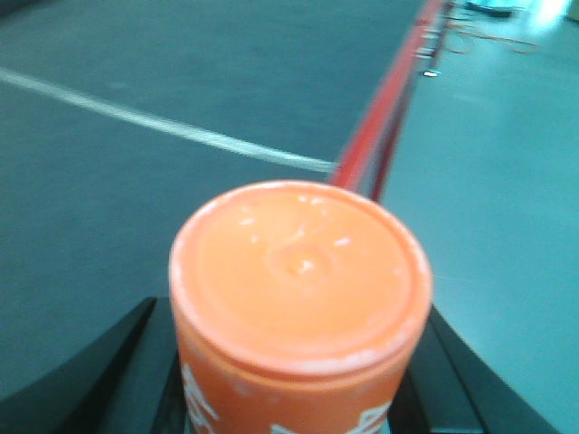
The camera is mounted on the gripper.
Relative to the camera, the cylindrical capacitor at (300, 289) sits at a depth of 8.6 cm.
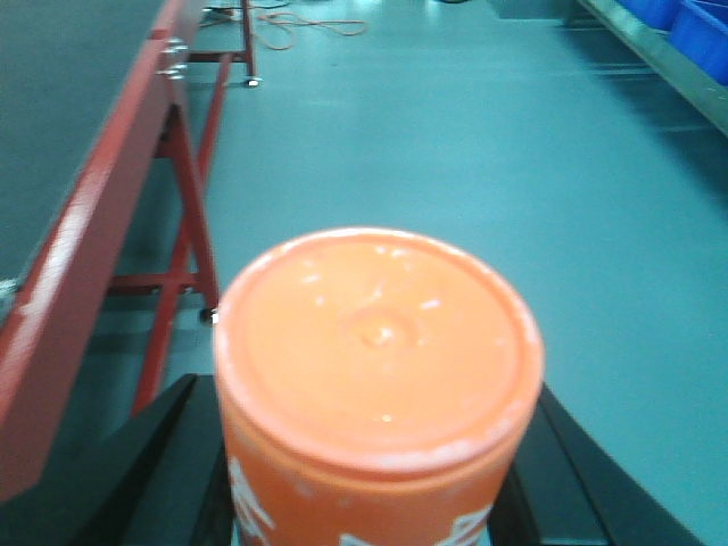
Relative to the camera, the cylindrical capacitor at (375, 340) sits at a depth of 9.3 cm.
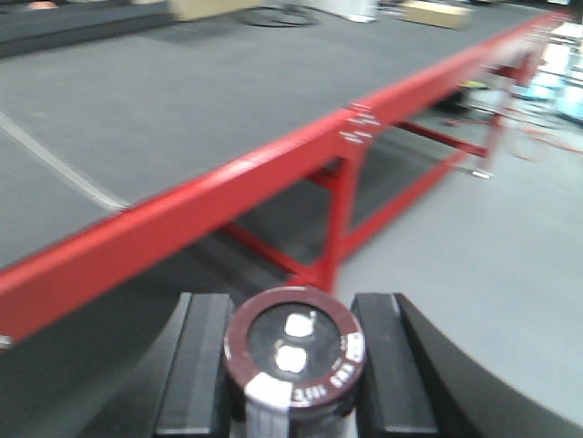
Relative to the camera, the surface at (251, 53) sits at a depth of 134.4 cm.
